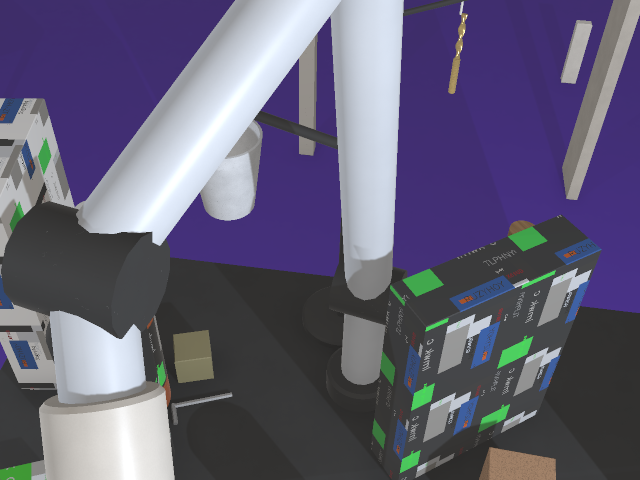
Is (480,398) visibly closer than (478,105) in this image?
Yes

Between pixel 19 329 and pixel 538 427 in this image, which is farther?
pixel 538 427

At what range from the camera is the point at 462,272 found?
679mm

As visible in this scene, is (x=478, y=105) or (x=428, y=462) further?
(x=478, y=105)

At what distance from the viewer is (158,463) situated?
411mm

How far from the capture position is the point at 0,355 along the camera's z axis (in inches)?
81.15

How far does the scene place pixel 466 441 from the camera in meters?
0.840

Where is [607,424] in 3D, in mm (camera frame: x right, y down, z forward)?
(338, 217, 888)

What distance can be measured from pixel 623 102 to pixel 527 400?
246.6 centimetres

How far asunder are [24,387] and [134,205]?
23.49 inches

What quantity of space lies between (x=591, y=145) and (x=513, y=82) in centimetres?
77.0

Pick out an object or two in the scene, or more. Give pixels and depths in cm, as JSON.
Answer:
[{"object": "hex key", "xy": [195, 402], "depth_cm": 89.5}, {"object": "block", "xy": [193, 356], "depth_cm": 89.5}]

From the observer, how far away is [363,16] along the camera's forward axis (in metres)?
0.474

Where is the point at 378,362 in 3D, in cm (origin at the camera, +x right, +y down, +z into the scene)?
(6.7, 14.0, 86.2)

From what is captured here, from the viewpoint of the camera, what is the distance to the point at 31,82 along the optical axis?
302.7cm

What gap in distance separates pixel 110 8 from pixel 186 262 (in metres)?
2.765

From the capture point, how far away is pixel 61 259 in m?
0.395

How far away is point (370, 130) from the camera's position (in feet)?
1.841
